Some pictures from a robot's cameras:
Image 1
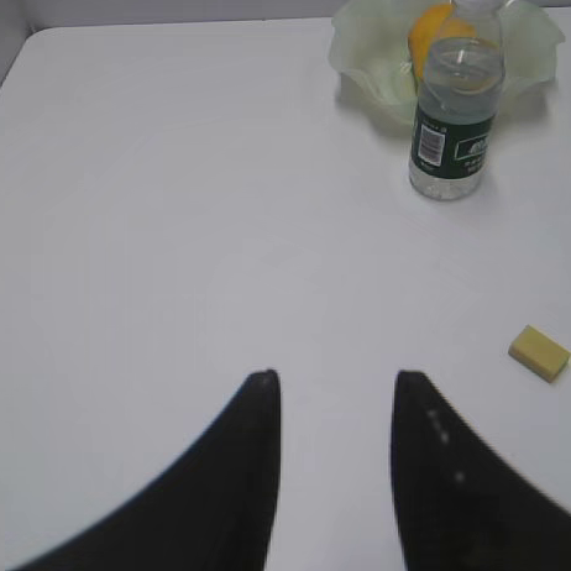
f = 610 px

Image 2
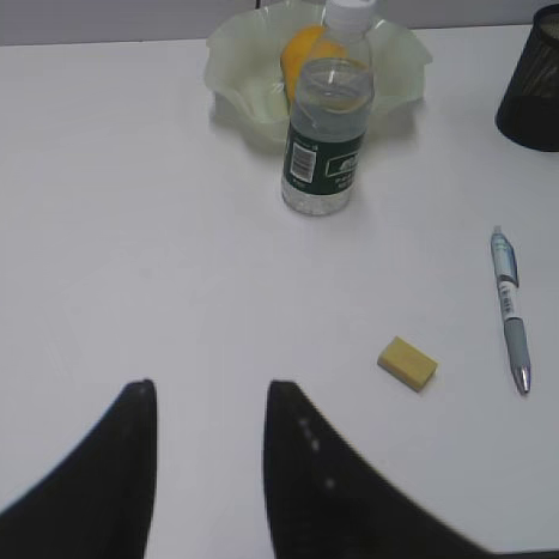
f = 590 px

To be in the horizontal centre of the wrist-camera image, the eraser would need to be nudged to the left.
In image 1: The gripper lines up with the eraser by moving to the right.
